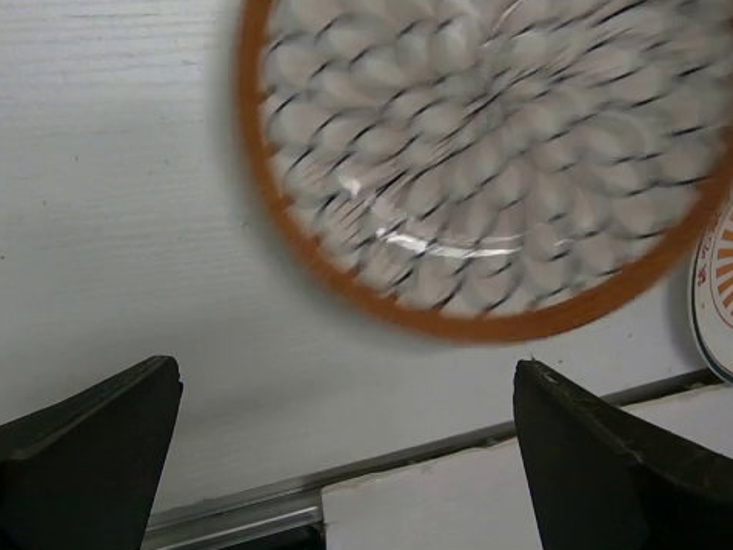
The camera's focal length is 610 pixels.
Looking through the camera, the point at (421,174) is about 30 centimeters away.
Of the point at (627,82) and the point at (270,221), the more distant from the viewpoint is the point at (627,82).
Relative to the camera, the point at (42,190) sits at a depth of 24 centimeters.
In terms of distance to the camera, between the point at (302,33) and the point at (547,506) the larger belongs to the point at (302,33).
